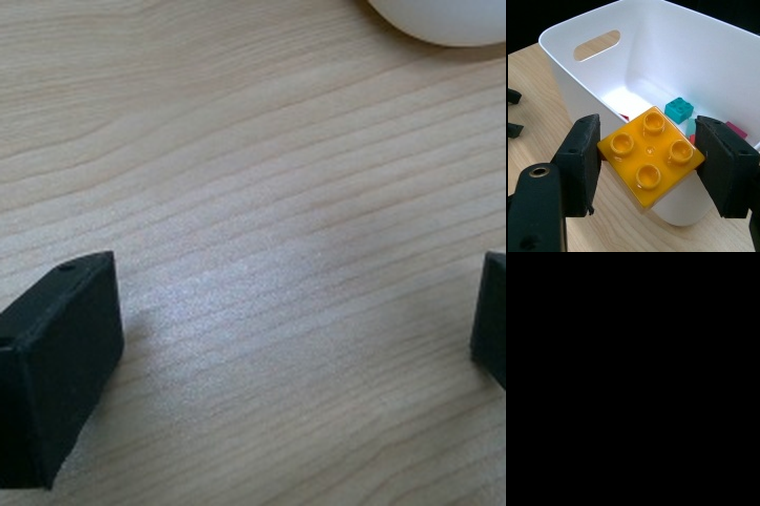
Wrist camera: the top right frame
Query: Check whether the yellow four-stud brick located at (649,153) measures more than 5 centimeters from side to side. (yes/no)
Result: no
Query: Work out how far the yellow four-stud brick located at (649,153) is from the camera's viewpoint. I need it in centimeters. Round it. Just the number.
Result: 9
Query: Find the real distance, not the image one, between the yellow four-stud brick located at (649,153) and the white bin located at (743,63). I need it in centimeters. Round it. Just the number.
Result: 23
